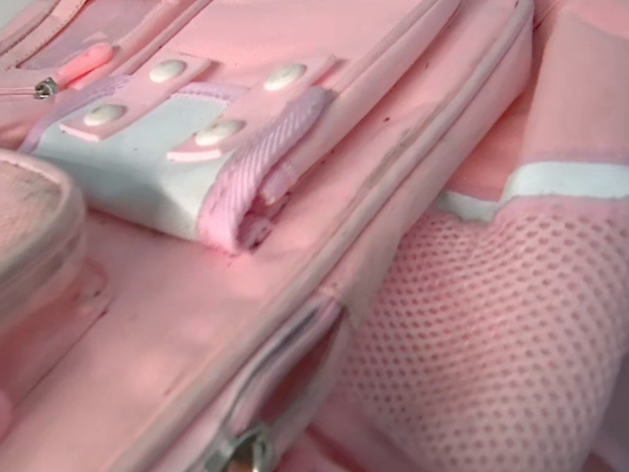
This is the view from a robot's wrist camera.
Q1. Given the spot at (136, 461) and the spot at (621, 201), return the one closer to the camera.
A1. spot at (136, 461)

Q2. How far does the spot at (110, 48) lie from the point of view of this shot? Give it in cm. Number only.
A2. 21.7

Q3. Looking at this photo, what's the depth of the spot at (303, 265)? Give it in cm. Number only.
A3. 10.2

Q4. Estimate the distance from the camera to the spot at (134, 66). Give it in cm. Number only.
A4. 19.3

Q5. How much further from the camera does the spot at (480, 122) appear to be than the spot at (261, 253)? Give it in cm. Number only.
A5. 3.5

